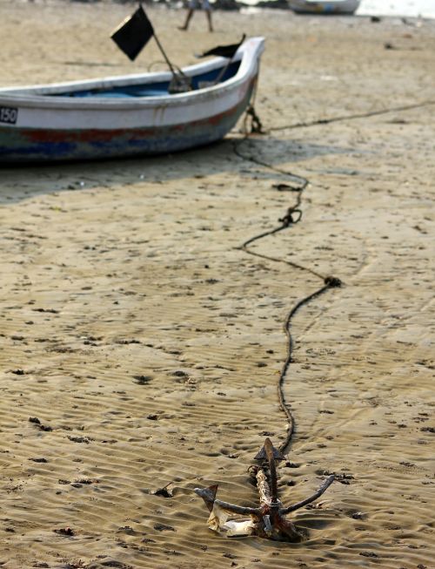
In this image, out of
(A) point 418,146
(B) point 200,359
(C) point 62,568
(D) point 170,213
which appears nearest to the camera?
(C) point 62,568

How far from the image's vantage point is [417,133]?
1466 centimetres

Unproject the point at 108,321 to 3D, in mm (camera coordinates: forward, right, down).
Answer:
(7117, -753, 252)

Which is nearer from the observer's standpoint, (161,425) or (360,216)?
(161,425)

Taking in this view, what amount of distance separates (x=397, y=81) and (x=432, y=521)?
16593 millimetres

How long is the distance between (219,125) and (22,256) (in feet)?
18.7

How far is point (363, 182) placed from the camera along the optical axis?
11586 millimetres

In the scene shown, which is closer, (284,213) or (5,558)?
(5,558)

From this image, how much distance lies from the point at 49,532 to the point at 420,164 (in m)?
9.11

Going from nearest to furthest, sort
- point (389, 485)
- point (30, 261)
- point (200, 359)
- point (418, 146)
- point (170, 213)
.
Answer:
point (389, 485) < point (200, 359) < point (30, 261) < point (170, 213) < point (418, 146)

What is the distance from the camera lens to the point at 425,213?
33.8 feet

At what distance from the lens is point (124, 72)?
20156 mm

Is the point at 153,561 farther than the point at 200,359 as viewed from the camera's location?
No

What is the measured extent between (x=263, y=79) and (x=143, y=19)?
6582 millimetres

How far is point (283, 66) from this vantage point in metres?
21.6

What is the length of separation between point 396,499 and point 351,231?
4915mm

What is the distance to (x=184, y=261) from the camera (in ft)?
28.0

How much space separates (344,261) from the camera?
8.70 meters

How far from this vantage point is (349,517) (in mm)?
4785

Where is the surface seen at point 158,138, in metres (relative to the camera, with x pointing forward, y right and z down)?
(12.71, -0.72, -1.79)

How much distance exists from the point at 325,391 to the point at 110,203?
4755mm

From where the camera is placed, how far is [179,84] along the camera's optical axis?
557 inches

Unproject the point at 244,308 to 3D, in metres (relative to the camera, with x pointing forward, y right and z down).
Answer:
(7.50, 0.19, 0.18)
